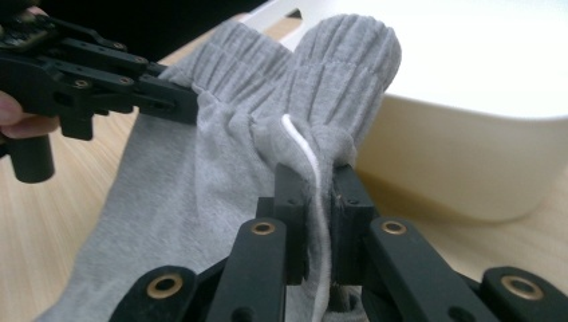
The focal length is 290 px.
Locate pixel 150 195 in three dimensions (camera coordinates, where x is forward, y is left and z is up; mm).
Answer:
(207, 95, -25)

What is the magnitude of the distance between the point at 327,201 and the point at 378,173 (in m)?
0.147

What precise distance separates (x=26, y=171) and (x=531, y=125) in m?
0.316

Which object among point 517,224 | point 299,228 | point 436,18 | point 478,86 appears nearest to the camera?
point 299,228

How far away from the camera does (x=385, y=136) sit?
0.188 metres

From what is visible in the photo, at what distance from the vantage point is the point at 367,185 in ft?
0.762

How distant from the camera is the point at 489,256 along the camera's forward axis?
0.176 m

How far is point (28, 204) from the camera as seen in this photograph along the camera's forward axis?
0.335 m

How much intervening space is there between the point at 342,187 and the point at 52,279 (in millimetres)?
290

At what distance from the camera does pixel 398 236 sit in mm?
70

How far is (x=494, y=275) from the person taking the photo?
0.060 m

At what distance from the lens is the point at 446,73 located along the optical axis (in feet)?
0.993

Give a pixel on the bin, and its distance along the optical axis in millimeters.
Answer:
[469,167], 161 millimeters

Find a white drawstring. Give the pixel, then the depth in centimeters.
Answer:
(304, 146), 9.6 centimeters

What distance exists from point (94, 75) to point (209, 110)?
0.210 feet

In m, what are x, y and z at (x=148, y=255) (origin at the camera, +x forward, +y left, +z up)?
(0.193, 0.090, -0.063)

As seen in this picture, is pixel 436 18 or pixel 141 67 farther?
pixel 436 18

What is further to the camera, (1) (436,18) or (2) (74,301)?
(1) (436,18)

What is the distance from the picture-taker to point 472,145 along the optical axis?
5.83 inches
